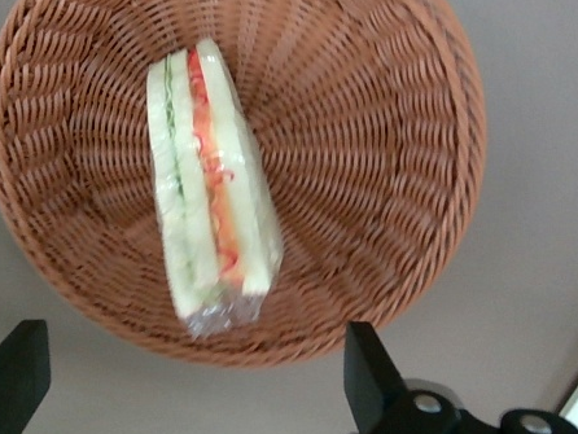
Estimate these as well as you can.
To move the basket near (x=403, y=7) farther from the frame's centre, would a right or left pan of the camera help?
left

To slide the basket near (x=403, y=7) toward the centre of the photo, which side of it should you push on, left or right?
right

